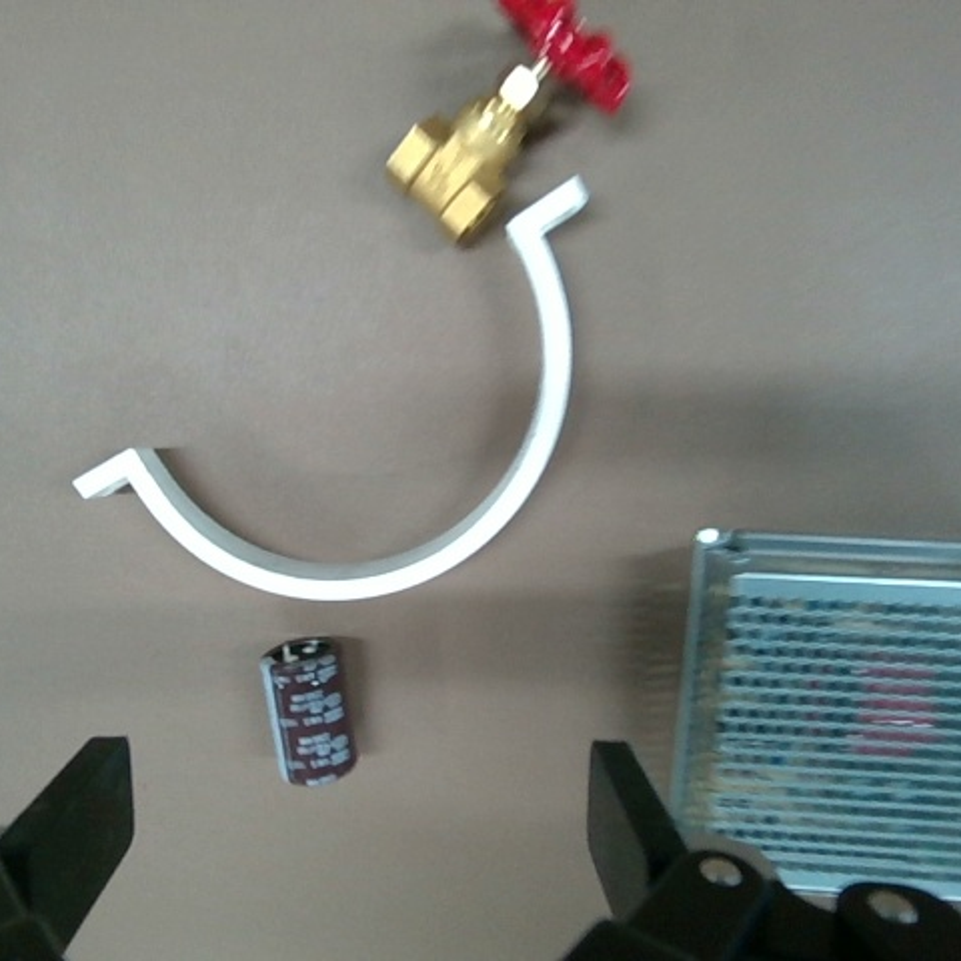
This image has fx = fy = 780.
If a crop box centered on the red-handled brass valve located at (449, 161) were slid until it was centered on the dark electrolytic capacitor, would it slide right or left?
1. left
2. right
1
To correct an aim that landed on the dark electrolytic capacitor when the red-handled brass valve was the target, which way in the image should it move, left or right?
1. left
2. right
2
